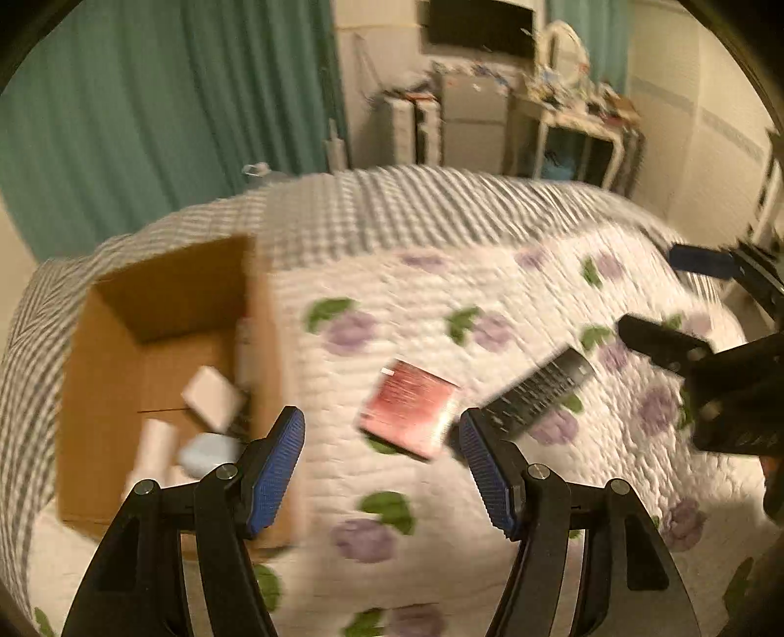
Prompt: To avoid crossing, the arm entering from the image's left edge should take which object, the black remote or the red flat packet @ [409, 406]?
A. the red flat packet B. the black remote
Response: A.

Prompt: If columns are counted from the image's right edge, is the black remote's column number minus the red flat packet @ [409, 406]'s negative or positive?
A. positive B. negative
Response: B.

